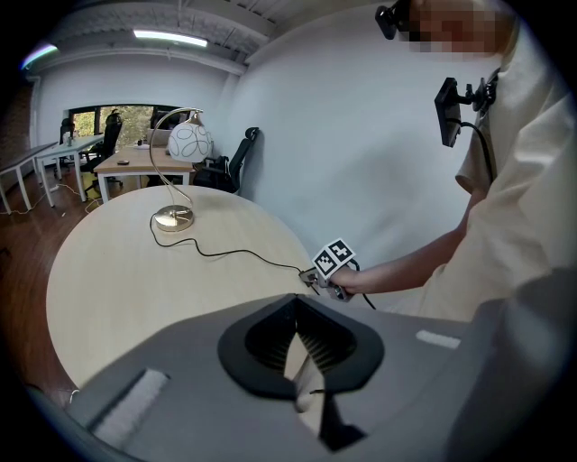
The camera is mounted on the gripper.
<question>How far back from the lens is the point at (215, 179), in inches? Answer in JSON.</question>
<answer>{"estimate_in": 51.8}</answer>
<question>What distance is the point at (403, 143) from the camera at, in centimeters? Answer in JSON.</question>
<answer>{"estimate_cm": 50.7}</answer>
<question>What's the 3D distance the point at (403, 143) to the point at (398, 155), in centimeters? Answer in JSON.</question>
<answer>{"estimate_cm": 7.1}</answer>
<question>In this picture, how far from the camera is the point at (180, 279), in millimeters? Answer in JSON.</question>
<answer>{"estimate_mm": 298}</answer>
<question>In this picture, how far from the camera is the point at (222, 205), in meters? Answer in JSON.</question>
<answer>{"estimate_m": 0.651}</answer>
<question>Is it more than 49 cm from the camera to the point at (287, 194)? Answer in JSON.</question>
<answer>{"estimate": true}</answer>
